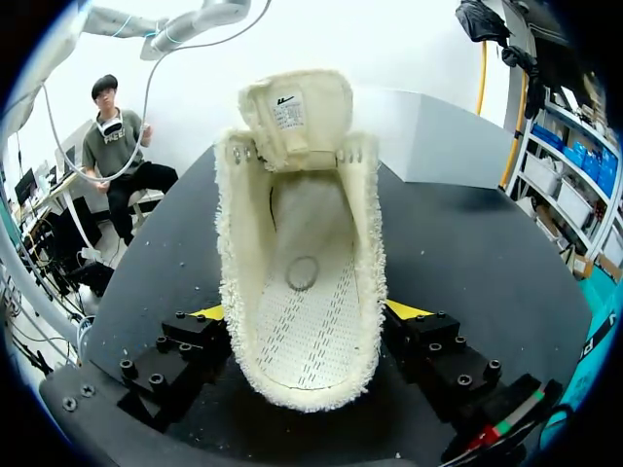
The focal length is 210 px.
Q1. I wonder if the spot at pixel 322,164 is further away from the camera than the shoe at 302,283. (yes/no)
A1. yes

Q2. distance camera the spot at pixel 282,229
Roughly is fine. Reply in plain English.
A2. About 18 cm from the camera.

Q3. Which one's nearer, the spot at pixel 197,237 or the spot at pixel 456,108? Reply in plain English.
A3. Looks like the spot at pixel 197,237.

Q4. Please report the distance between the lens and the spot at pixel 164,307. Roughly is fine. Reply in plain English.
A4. Estimated at 12 cm.

